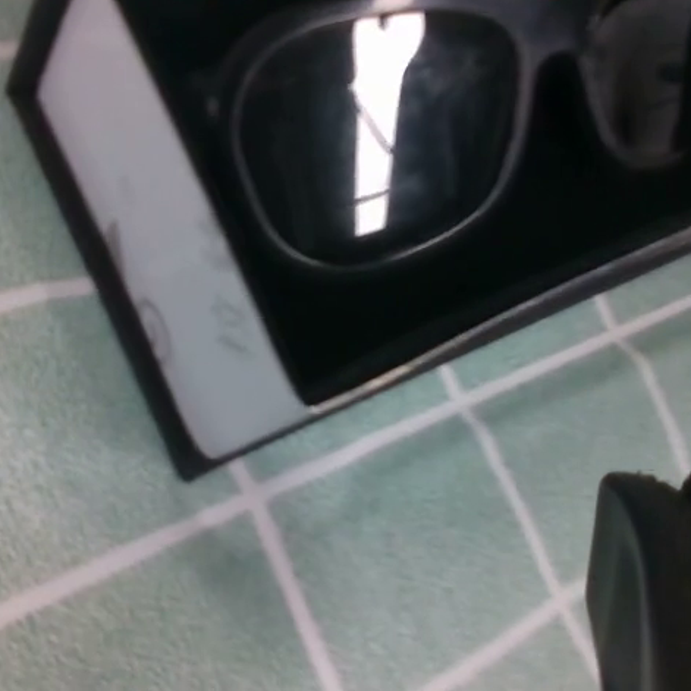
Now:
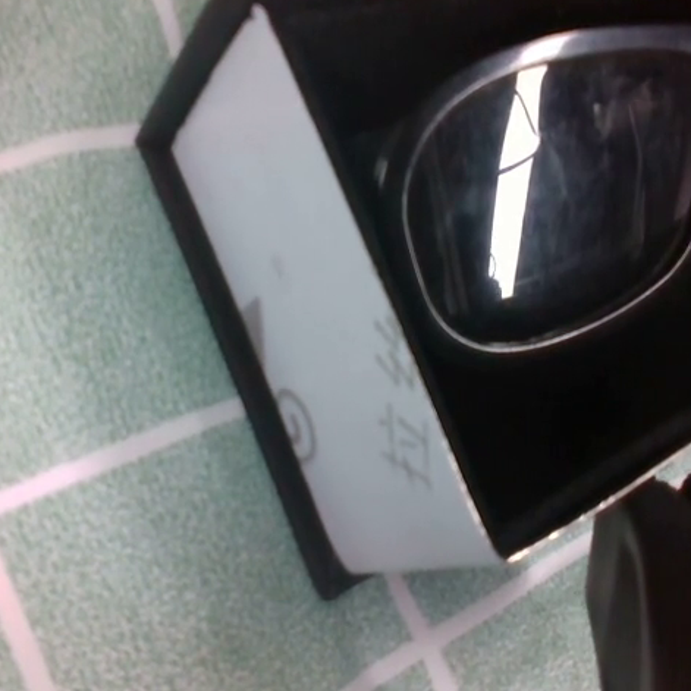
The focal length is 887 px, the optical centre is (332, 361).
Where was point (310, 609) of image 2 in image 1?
[145, 460]
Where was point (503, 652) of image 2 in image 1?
[324, 507]
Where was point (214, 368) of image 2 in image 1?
[61, 251]
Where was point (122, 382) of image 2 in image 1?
out of view
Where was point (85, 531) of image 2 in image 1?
out of view
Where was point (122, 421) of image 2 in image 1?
out of view
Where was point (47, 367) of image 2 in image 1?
out of view
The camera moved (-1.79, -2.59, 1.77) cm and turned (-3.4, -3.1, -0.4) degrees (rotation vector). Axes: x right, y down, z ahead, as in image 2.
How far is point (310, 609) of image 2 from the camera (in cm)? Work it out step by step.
Same point in image 1: (145, 460)
Lens distortion: small
Without the rotation = (145, 460) rotated by (3.4, 3.1, 0.4) degrees = (195, 405)
Shift in y = 405 - 609 = -204 px
Pixels from centre = 405 - 361 = 44 px
Depth = (focal length × move down - pixels from centre × move ahead) / shift = (887 × (-2.59) - 44 × 1.77) / (-204) = (-2297.33 - 77.88) / (-204) = -2375.21 / (-204) = 11.6 cm
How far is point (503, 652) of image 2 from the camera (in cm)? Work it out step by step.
Same point in image 1: (324, 507)
Lens distortion: small
Without the rotation = (324, 507) rotated by (3.4, 3.1, 0.4) degrees = (371, 454)
Shift in y = 454 - 652 = -198 px
Pixels from centre = 454 - 361 = 93 px
Depth = (focal length × move down - pixels from centre × move ahead) / shift = (887 × (-2.59) - 93 × 1.77) / (-198) = (-2297.33 - 164.61) / (-198) = -2461.94 / (-198) = 12.4 cm
